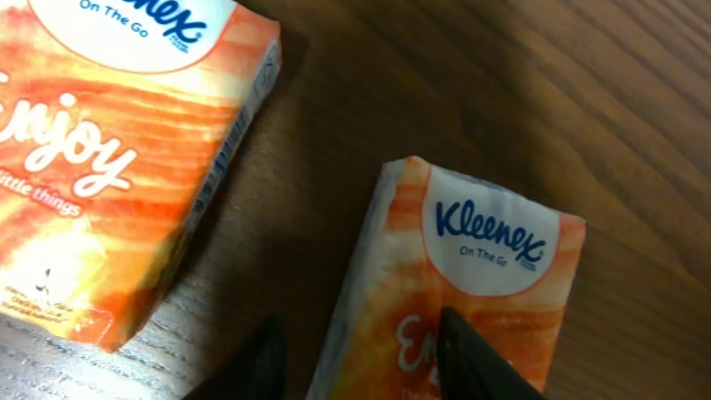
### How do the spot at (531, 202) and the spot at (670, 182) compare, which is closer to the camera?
The spot at (531, 202).

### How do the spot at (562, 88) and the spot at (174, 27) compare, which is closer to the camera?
The spot at (174, 27).

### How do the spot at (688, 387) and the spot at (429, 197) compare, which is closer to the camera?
The spot at (429, 197).

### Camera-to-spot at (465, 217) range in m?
Roughly 0.097 m.

